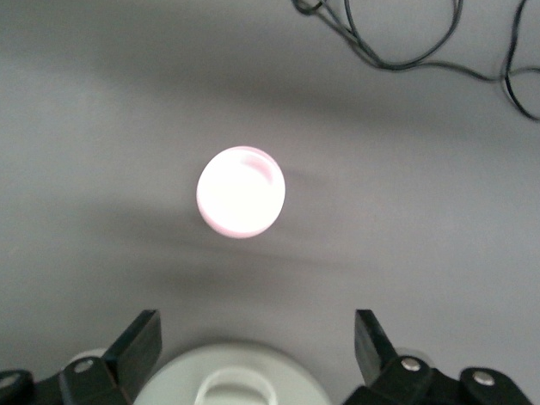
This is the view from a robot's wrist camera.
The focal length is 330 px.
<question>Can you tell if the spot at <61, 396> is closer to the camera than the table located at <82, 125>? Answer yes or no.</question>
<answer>yes</answer>
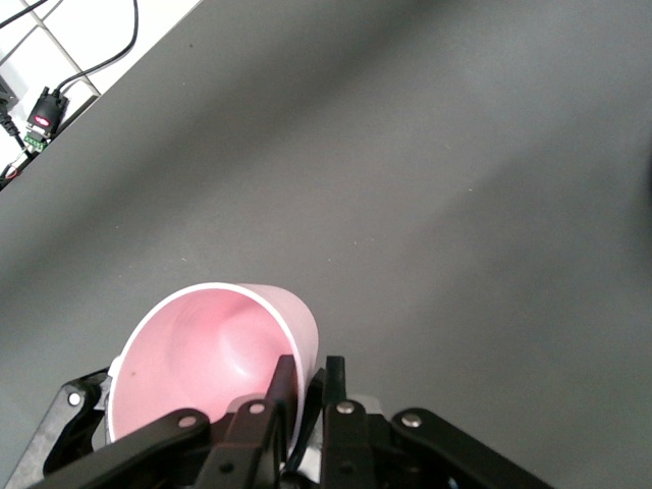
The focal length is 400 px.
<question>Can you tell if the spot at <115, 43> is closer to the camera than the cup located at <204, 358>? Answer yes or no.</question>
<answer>no</answer>
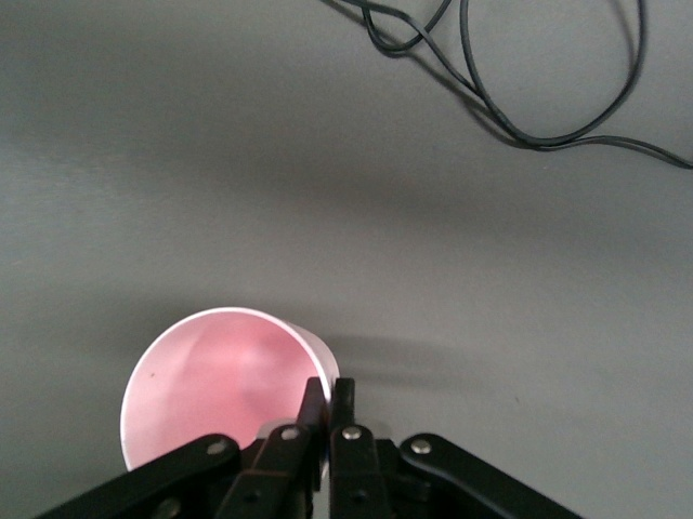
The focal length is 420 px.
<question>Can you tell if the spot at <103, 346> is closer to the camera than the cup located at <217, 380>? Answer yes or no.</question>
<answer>no</answer>
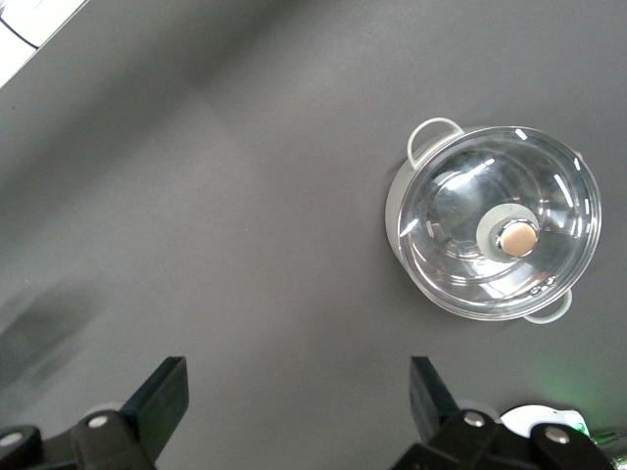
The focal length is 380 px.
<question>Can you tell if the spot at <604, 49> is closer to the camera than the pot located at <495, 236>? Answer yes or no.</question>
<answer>no</answer>
